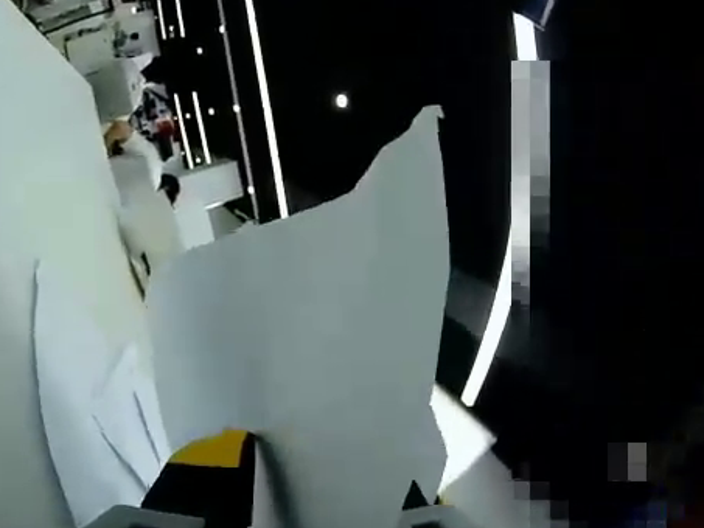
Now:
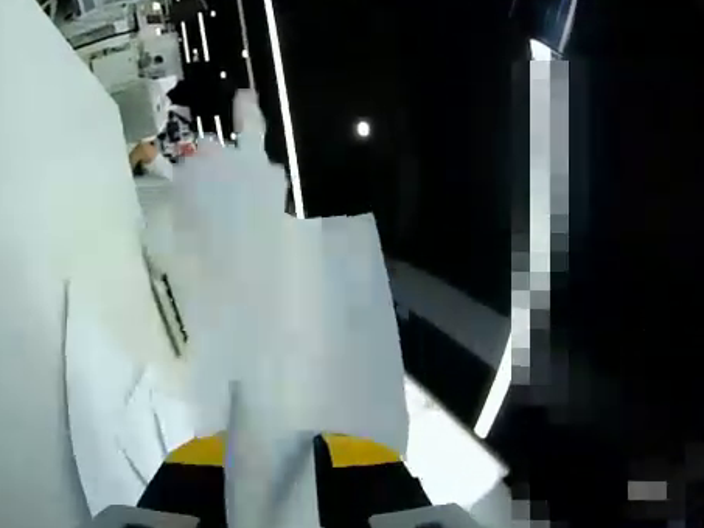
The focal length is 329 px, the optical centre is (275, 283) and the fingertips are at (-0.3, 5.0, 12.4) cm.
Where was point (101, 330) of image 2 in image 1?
[77, 312]
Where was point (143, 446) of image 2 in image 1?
[123, 426]
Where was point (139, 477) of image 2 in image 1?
[118, 458]
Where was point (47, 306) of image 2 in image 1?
[16, 291]
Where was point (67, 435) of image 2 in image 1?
[40, 420]
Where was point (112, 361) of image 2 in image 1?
[89, 343]
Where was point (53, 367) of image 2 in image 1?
[24, 351]
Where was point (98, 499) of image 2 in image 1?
[76, 486]
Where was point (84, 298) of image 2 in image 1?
[56, 281]
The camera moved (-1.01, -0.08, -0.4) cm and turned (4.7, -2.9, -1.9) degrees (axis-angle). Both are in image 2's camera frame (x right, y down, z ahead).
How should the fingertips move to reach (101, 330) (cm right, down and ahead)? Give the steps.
In image 1: (77, 312)
Lens distortion: too large to triangulate
Depth by eye ≈ 26.5 cm
Right of the camera ≈ -15.7 cm
Down from the camera ≈ 4.2 cm
From the fingertips = (right, down, depth) - fingertips = (-15.7, 4.2, 26.5) - (-0.3, 5.0, 12.4) = (-15.4, -0.8, 14.1) cm
If I closed now, would that point be between the fingertips? no
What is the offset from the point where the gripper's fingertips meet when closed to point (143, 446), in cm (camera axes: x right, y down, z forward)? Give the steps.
In image 1: (123, 426)
Lens distortion: too large to triangulate
Depth by eye ≈ 26.1 cm
Right of the camera ≈ -12.3 cm
Down from the camera ≈ 15.2 cm
From the fingertips = (right, down, depth) - fingertips = (-12.3, 15.2, 26.1) - (-0.3, 5.0, 12.4) = (-12.0, 10.2, 13.7) cm
If I closed now, would that point be between the fingertips? no
